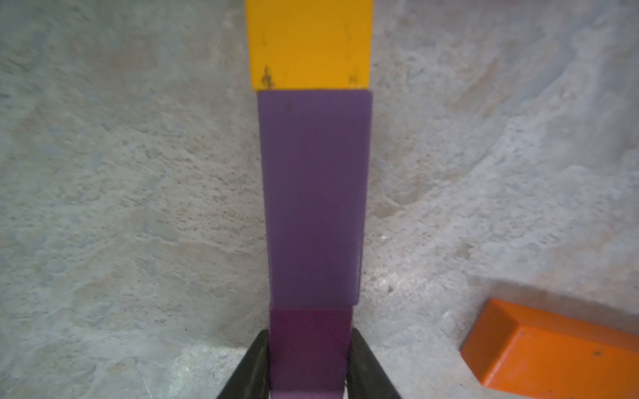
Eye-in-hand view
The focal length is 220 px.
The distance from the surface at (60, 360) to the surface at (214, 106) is 125 millimetres.
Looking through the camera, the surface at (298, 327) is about 75 millimetres away.
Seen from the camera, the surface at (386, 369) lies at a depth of 97 millimetres.
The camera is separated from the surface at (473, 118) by 68 millimetres.
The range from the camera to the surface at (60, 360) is 97 millimetres.
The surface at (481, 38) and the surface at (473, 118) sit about 20 millimetres from each other.
